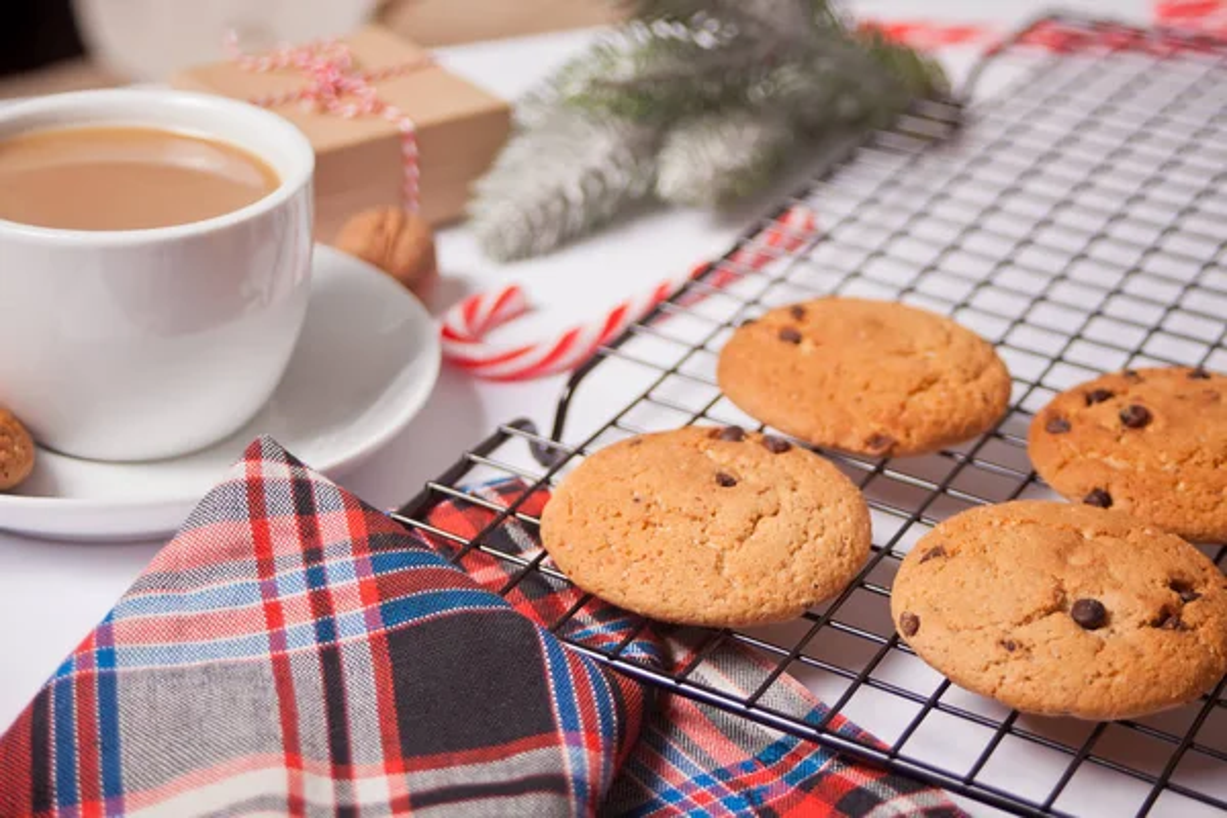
Operator: What is the true length of the golden brown cookie near [706, 526], not its size in pixels?
Robot: Around 7.7 centimeters
Operator: What length does the twine bow have?
Robot: Around 6.7 centimeters
Operator: How far is the walnut near [393, 246] from me, looking through this camera?
Robot: Around 65.3 centimeters
